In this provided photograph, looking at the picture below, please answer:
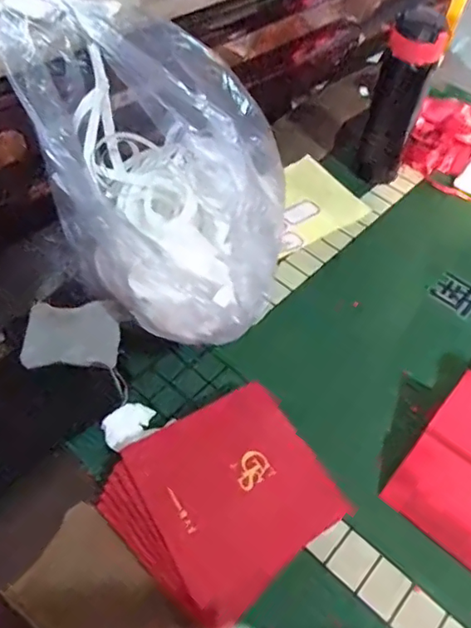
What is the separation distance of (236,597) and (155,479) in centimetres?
10.7

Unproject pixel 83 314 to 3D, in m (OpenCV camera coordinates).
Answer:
(-0.133, 0.001, 0.482)

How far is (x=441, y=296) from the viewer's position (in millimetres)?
640

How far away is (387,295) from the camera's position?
636mm

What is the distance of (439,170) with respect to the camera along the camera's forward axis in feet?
2.508

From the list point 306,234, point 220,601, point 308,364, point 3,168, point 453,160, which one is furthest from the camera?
point 453,160

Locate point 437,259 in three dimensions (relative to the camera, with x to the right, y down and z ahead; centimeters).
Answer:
(24.8, -6.7, 67.8)

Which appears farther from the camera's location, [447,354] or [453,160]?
[453,160]

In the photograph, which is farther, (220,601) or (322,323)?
(322,323)

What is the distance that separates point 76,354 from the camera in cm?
48.2

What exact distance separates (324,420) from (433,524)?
0.139 m

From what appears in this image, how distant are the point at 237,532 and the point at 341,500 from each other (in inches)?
3.52

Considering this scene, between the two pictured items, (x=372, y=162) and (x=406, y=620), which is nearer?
(x=406, y=620)

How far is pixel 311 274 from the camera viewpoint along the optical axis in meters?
0.649

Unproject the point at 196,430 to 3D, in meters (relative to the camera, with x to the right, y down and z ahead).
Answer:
(-0.034, 0.100, 0.476)

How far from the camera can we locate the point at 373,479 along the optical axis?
21.03 inches

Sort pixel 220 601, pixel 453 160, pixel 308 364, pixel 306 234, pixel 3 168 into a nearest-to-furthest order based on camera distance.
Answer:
pixel 220 601, pixel 3 168, pixel 308 364, pixel 306 234, pixel 453 160

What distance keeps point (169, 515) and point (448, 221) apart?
523 mm

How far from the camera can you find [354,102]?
2.685 feet

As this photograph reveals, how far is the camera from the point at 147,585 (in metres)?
0.430

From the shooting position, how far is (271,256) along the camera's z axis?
1.685 ft

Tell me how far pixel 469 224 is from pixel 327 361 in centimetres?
30.2

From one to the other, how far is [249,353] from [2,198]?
281 mm
